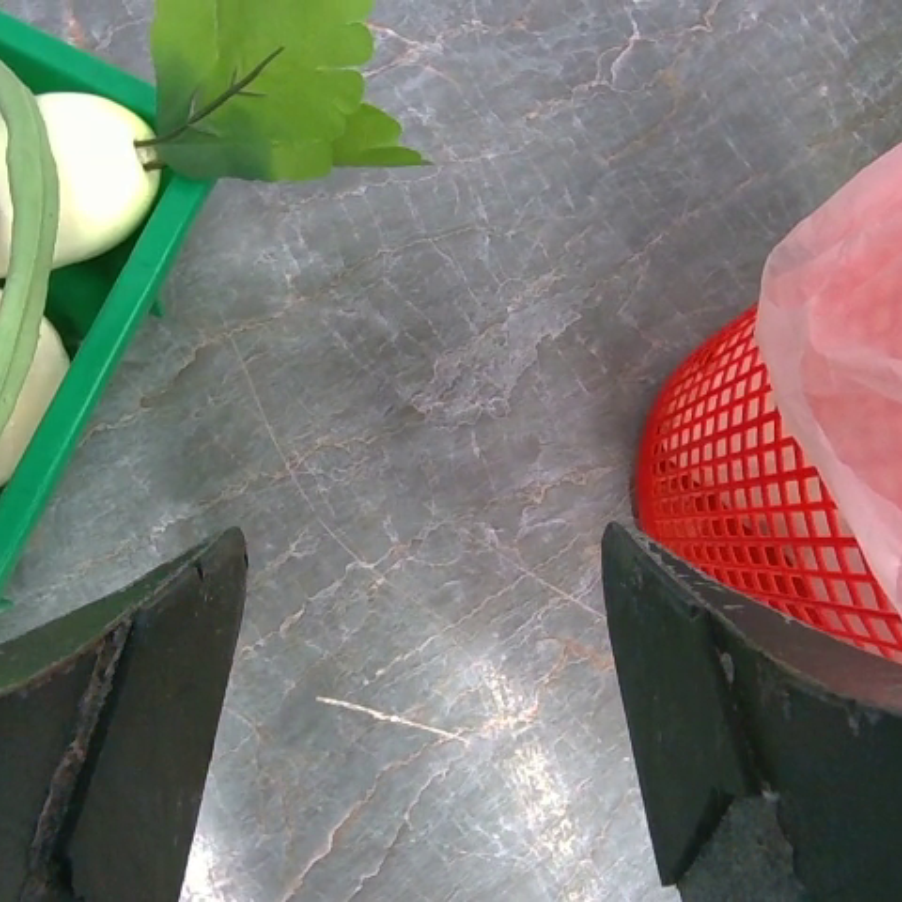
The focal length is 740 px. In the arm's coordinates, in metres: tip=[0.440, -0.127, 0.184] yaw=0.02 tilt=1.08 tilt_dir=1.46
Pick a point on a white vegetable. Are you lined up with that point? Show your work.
White vegetable: at (109, 188)
Going straight down, the gripper lands at: (332, 576)
Gap right in the image ~ -0.085 m
Gap up in the image ~ 0.123 m
Image right, in the arm's axes = (cos(yaw), sin(yaw)) = (cos(0.02), sin(0.02)) = (1.000, 0.020)
Image up, in the arm's axes = (-sin(yaw), cos(yaw)) = (-0.020, 1.000)
Move = gap right * image right + gap up * image up = -0.085 * (1.000, 0.020) + 0.123 * (-0.020, 1.000) = (-0.087, 0.121) m
Target = tip + move = (0.440, -0.127) + (-0.087, 0.121) = (0.353, -0.006) m
Length of the move = sqrt((-0.087)**2 + 0.121**2) = 0.149 m
Lined up (within 0.02 m)? 0.149 >= 0.02, so no
